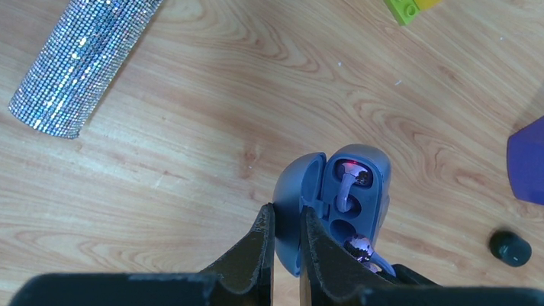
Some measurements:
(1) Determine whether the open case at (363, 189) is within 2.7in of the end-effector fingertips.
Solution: yes
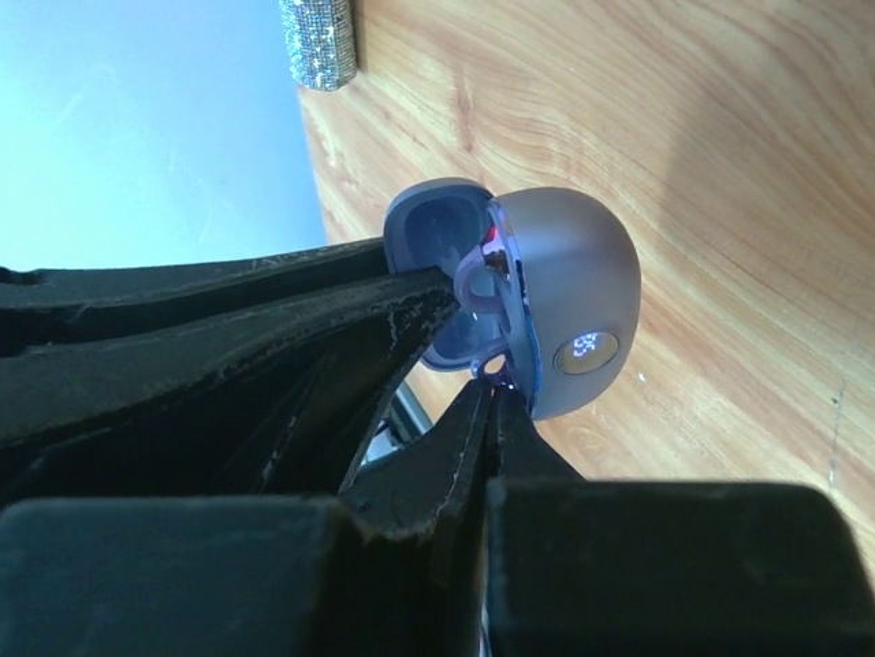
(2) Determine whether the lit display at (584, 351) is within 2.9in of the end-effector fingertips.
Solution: yes
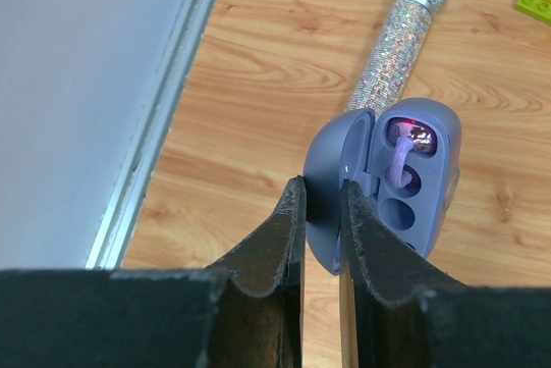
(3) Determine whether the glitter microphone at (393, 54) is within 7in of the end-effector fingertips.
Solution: no
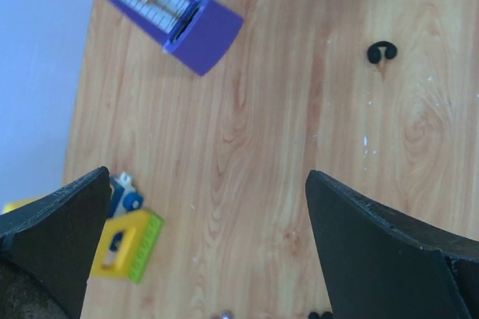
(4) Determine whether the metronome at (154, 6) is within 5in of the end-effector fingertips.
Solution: no
